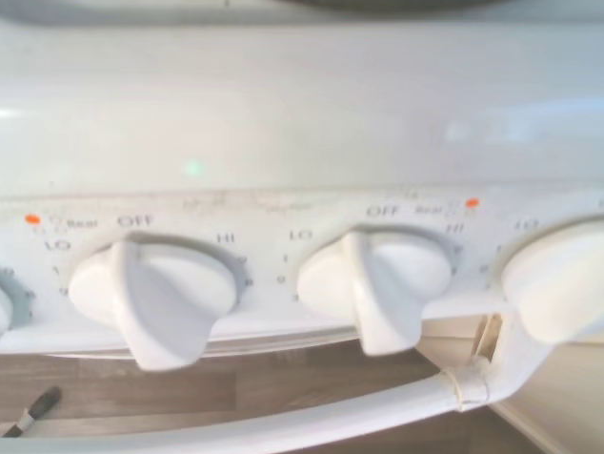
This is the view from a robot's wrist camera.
Query: How far away from the viewer does point (85, 283) sit?
(1) 4 cm (2) 7 cm (3) 17 cm (4) 10 cm
Result: (3)
Query: Next: depth of point (461, 407) minus depth of point (570, 37).
(1) 22 cm (2) 38 cm (3) 7 cm (4) 12 cm
Result: (4)
Query: Camera distance of point (483, 170)?
(1) 29 cm (2) 15 cm
Result: (2)
